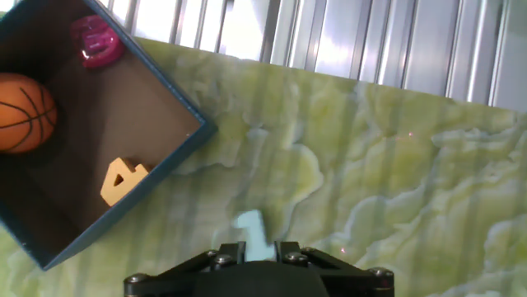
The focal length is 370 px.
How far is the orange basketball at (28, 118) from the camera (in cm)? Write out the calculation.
Physical span ≈ 5.4 cm
Edges: (28, 77), (28, 150)
Span in pixels = 150 − 77 = 73 px
Depth = focal length × physical span ÷ span in pixels = 370 × 5.4 ÷ 73 = 27.4 cm
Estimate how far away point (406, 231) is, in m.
0.321
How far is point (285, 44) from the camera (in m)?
0.324
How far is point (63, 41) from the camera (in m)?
0.306
